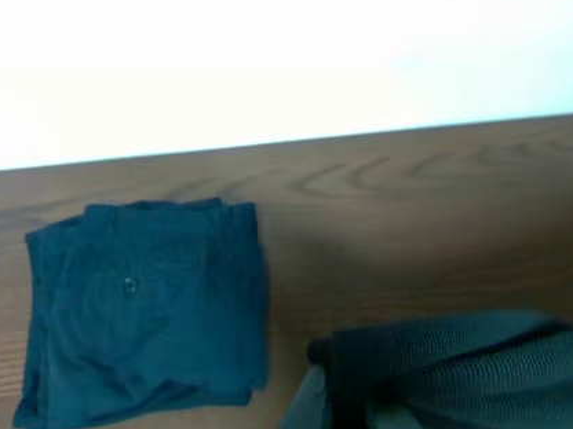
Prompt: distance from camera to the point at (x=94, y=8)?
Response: 22.4 inches

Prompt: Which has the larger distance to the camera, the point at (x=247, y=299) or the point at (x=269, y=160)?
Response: the point at (x=269, y=160)

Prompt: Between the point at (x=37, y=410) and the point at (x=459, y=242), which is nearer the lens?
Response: the point at (x=37, y=410)

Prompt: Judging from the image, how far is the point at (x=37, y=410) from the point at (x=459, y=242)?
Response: 22.9 inches

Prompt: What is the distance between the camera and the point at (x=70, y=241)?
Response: 22.5 inches

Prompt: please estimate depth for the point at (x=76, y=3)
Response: 22.1 inches

